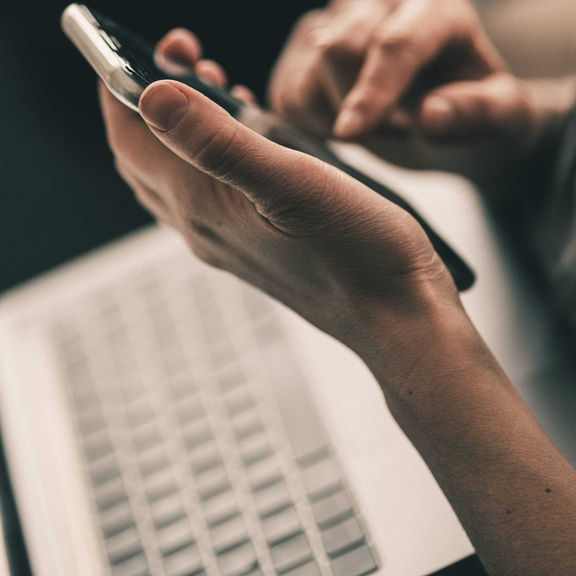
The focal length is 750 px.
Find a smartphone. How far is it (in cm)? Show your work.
Position in the image: (142, 69)
Edge pixels: (61, 18), (473, 274)
Apparent size = √((473 - 61)² + (274 - 18)²) = 485 px
True size ≈ 14.0 cm
Depth = focal length × true size / apparent size = 750 × 14.0 / 485 = 21.6 cm
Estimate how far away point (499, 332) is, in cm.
27.7
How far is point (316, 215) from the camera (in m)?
0.190
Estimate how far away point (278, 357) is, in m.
0.280
